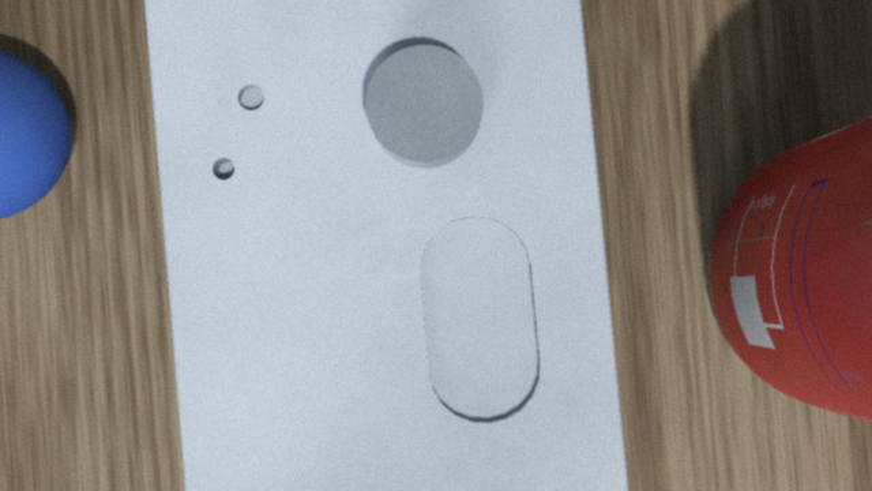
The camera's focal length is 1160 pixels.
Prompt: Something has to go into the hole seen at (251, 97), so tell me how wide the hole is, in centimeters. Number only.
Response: 0.6

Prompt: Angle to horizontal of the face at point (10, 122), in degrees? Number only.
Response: 37

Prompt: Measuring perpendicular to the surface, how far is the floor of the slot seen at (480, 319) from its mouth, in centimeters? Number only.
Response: 0.4

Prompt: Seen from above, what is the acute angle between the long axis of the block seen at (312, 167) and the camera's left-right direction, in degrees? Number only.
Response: 85

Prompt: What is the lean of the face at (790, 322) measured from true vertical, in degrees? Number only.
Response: 0

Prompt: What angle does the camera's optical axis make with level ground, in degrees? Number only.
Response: 88

